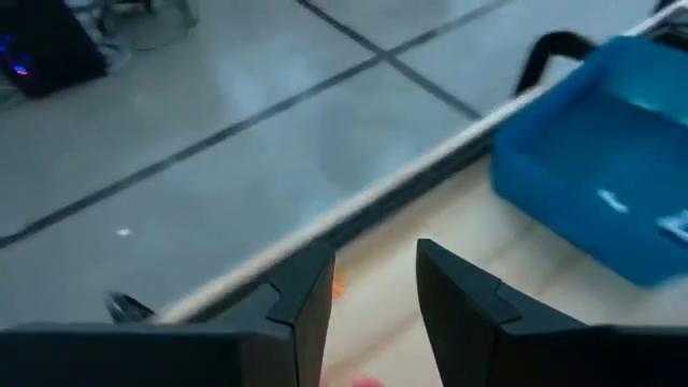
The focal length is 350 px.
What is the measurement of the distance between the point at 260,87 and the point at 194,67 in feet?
1.744

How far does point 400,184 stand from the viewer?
0.363 meters

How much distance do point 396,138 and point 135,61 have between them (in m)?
1.817

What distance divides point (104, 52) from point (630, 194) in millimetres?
2912

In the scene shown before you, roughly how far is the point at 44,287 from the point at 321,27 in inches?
81.36

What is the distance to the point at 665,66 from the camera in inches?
15.34

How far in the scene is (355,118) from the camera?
1.756 metres

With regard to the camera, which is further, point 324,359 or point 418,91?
point 418,91

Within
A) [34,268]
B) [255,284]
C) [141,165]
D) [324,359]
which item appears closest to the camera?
[324,359]

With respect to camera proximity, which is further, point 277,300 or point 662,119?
point 662,119

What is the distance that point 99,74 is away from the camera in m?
2.176

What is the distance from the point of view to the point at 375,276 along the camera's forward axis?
0.317 meters

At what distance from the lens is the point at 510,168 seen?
32.8cm

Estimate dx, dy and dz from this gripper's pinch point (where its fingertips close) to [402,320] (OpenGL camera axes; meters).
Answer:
(0.037, -0.085, -0.182)

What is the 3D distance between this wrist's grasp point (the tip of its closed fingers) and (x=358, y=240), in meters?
0.234

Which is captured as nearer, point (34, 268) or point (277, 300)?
point (277, 300)

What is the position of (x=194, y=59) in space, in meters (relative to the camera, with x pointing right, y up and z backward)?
(-0.974, 0.875, -2.214)

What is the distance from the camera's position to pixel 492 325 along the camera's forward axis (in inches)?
2.42

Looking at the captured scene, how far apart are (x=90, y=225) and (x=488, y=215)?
166.9 centimetres

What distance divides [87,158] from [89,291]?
78.6 cm

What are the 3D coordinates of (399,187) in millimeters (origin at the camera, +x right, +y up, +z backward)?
(55, 9, -362)

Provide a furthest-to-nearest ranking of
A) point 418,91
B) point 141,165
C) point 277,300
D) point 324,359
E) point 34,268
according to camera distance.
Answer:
point 418,91 > point 141,165 > point 34,268 > point 324,359 > point 277,300

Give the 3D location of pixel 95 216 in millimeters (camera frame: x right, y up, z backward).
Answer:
(-1090, -88, -1497)

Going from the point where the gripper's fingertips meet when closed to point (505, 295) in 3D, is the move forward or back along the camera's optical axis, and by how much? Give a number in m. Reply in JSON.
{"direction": "back", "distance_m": 0.040}

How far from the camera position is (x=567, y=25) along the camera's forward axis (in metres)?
2.112

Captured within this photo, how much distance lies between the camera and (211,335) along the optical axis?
3.5 cm

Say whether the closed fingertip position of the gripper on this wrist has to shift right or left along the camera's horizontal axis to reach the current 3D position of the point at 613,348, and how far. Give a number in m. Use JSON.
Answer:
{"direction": "right", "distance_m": 0.019}
